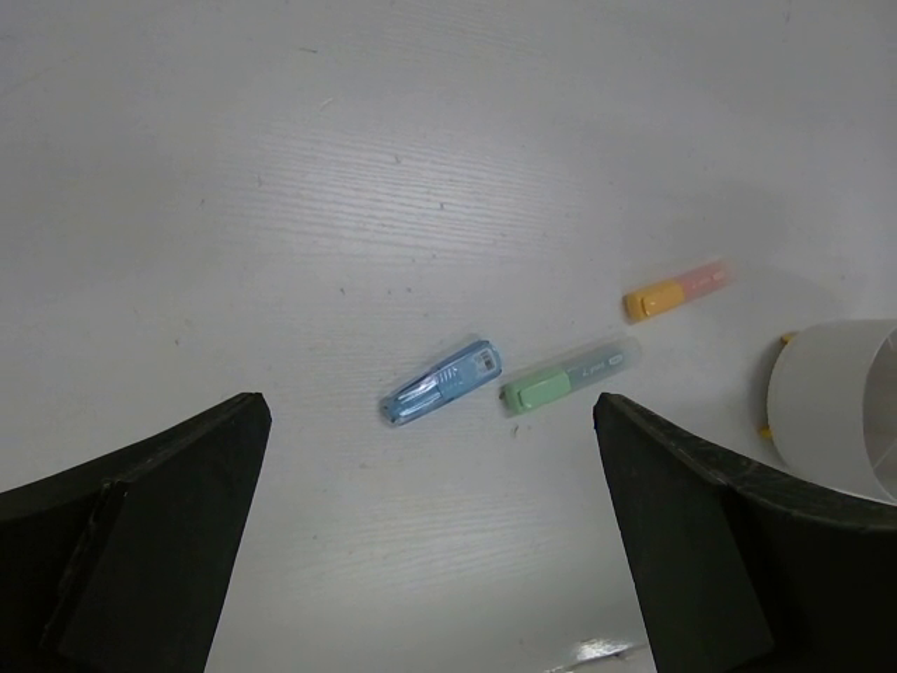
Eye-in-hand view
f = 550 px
| the white cup @ (833, 384) lateral offset from jaws | Right 30 centimeters |
| lateral gap from the fingertips to the orange marker @ (652, 300) | Right 16 centimeters |
| fingertip plane to the orange marker @ (652, 300) | 21 centimeters |
| the white cup @ (833, 384) along-axis offset from the fingertips | 16 centimeters |
